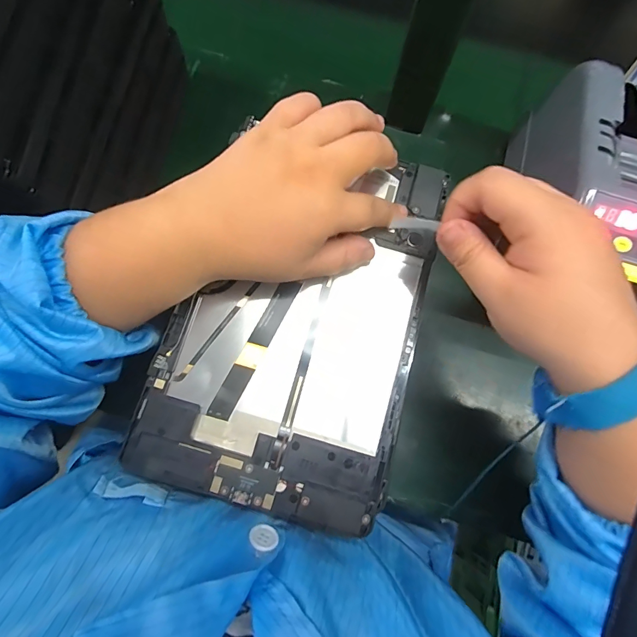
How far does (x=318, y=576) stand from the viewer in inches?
8.97

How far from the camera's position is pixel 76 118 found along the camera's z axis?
26.3 centimetres

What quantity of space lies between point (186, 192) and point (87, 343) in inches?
3.72

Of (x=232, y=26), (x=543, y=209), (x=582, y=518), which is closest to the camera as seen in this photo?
(x=543, y=209)

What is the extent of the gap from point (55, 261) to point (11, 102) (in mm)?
104

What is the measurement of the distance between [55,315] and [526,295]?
0.730 ft

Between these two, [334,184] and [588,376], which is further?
[334,184]

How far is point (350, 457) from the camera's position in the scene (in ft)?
0.723

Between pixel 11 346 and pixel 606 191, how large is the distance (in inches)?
13.44

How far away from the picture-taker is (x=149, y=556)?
19.8cm

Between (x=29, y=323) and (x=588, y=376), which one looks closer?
(x=588, y=376)

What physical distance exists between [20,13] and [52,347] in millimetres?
188

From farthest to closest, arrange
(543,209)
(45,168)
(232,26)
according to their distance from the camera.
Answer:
(232,26), (45,168), (543,209)

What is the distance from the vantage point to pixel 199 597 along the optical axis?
18.4cm

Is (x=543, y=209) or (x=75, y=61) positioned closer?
(x=543, y=209)

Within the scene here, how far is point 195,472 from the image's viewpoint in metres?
0.218

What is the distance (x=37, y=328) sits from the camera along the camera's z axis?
195 millimetres

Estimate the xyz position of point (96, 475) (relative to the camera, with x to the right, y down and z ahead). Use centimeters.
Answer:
(-13.7, 9.7, 23.7)

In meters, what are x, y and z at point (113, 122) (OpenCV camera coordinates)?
(-0.161, -0.154, 0.301)

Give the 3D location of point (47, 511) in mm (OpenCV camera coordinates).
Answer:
(-137, 97, 193)

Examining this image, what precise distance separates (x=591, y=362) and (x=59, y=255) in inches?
10.28

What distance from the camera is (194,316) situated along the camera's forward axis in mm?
241

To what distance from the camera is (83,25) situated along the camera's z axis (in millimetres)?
266
